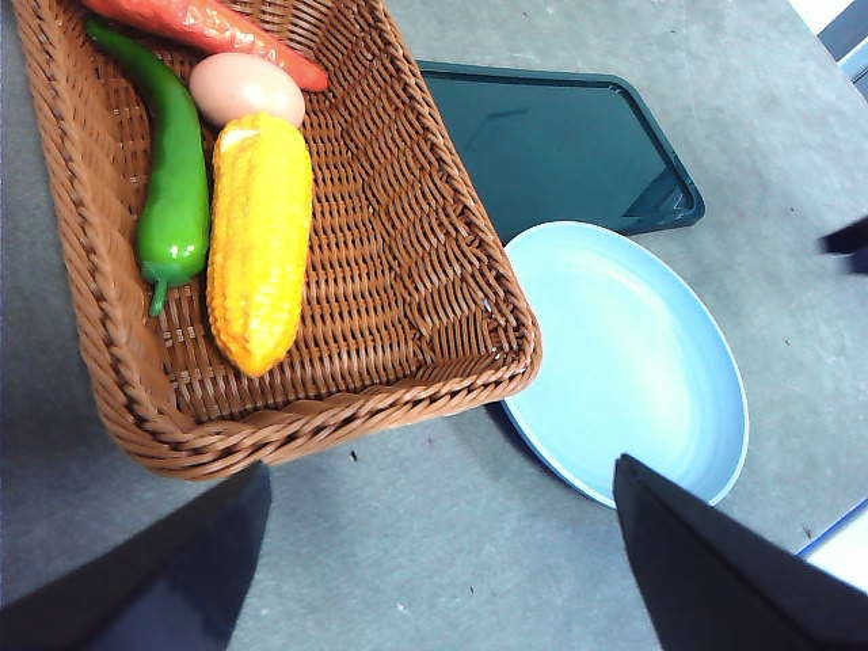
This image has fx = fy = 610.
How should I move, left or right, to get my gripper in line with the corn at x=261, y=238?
Left.
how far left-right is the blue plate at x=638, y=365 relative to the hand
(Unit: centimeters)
Right 13cm.
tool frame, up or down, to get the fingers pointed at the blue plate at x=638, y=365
Down.
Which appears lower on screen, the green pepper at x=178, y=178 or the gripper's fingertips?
The gripper's fingertips.
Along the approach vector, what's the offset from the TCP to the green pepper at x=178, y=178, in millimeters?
189mm.
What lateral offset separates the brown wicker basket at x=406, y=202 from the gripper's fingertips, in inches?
Left 1in.
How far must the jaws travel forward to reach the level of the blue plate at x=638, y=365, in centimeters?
28cm.
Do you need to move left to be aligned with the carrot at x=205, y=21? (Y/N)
Y.
